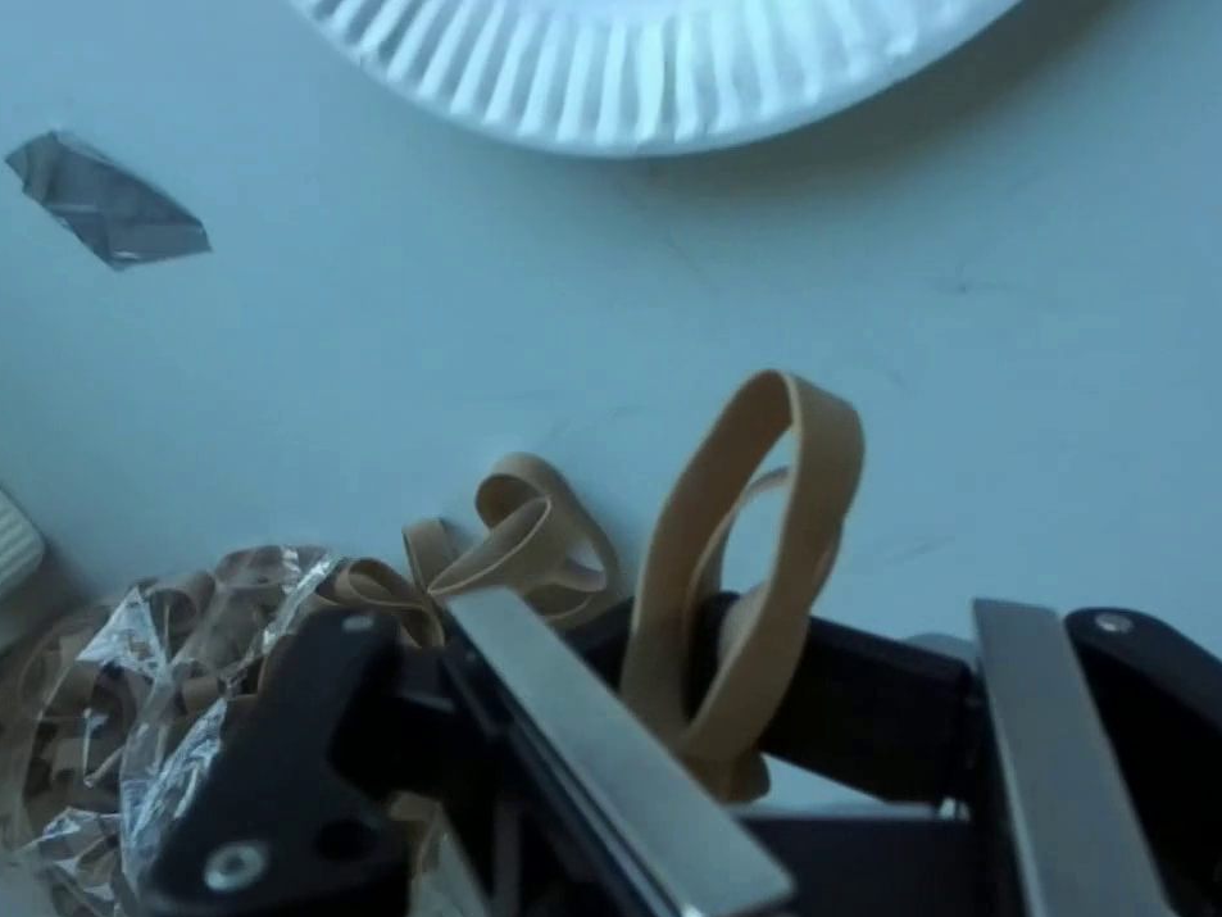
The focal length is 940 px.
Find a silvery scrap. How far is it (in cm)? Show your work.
Location: (107, 198)
Endpoints: (22, 143), (175, 258)
Apparent size = sqrt((175 - 22)^2 + (258 - 143)^2) = 191 px
Real size: about 6.2 cm
Depth = focal length * real size / apparent size = 940 * 6.2 / 191 = 30.5 cm
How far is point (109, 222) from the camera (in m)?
0.313
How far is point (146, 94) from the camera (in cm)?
28.2
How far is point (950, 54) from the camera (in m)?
0.198
